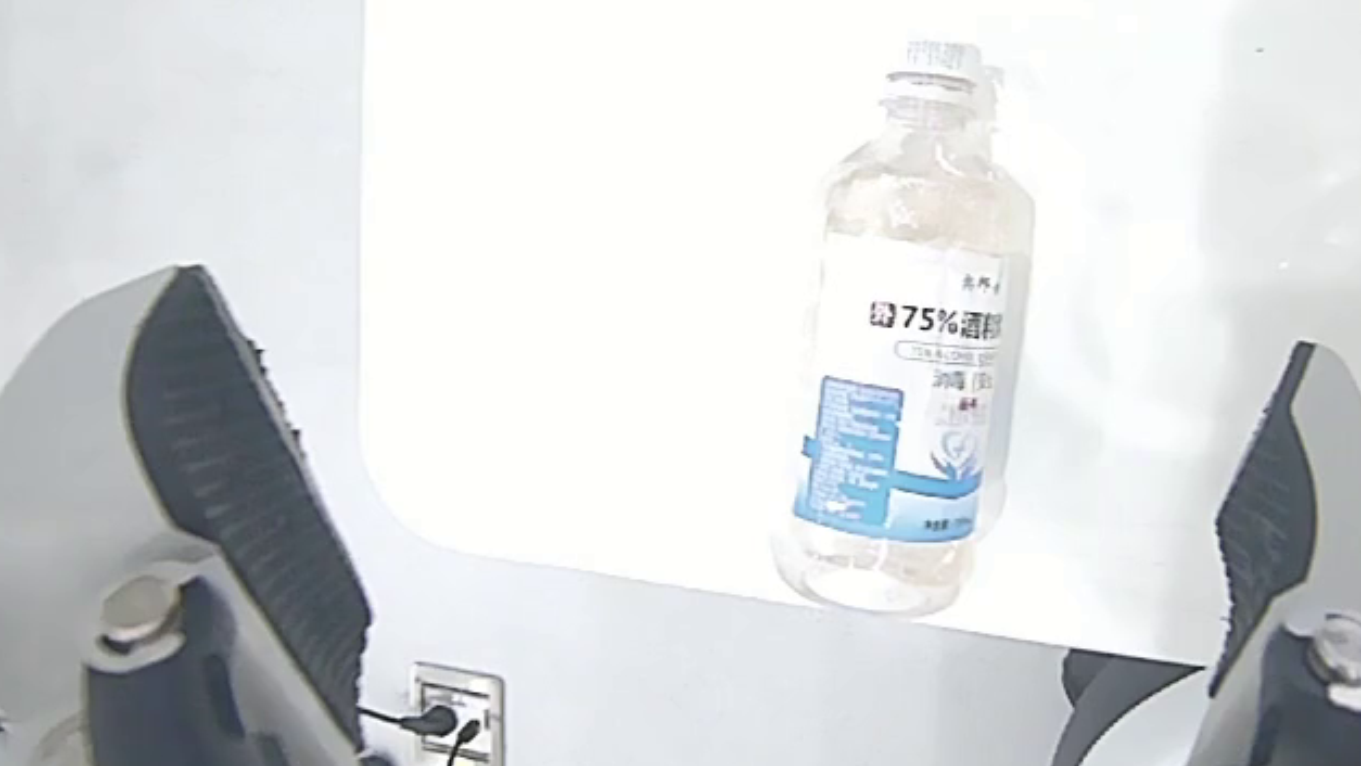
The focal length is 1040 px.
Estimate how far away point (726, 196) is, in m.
0.39
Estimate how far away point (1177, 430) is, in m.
0.35
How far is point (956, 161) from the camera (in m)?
0.33
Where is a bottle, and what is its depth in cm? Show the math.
Location: (912, 367)
Opposite edges: (873, 612), (959, 43)
Size in the image = sqrt((959 - 873)^2 + (612 - 43)^2) = 575 px
Physical size: about 17.9 cm
Distance from the camera = focal length * physical size / size in the image = 1040 * 17.9 / 575 = 32.4 cm
